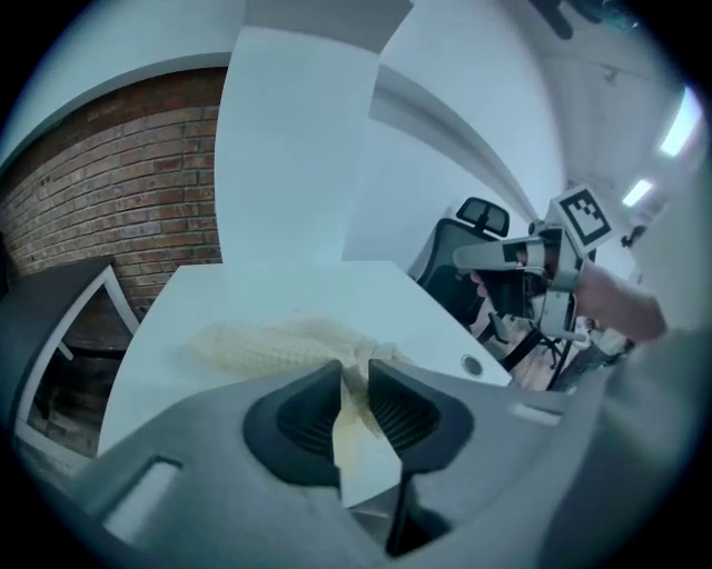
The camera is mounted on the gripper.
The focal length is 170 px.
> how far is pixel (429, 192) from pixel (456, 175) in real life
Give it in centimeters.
Approximately 26.0 centimeters.
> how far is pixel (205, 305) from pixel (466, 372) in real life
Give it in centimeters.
Approximately 60.1 centimeters.
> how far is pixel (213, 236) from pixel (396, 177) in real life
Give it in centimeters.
Approximately 85.5 centimeters.
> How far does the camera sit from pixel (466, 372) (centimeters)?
Pixel (466, 372) sits about 30.2 centimeters away.
